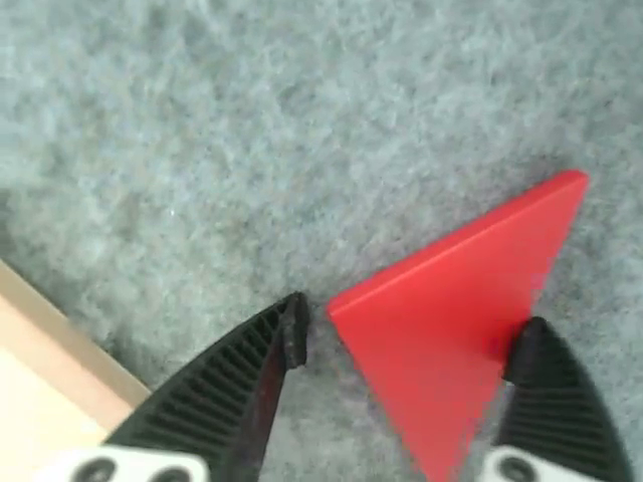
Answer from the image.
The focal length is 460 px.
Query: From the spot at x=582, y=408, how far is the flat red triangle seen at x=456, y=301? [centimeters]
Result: approximately 3.6 centimeters
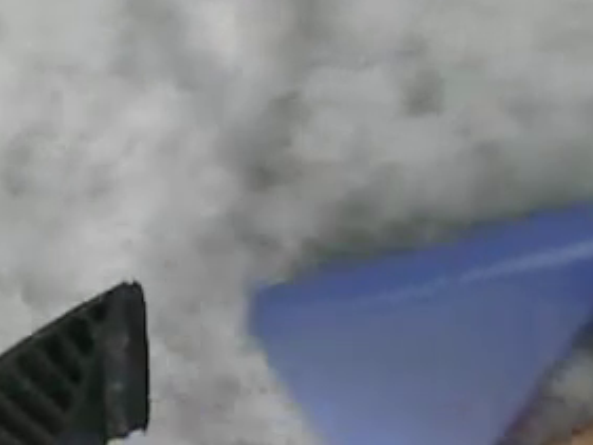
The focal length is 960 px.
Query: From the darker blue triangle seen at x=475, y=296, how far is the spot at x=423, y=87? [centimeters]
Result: approximately 2.6 centimeters
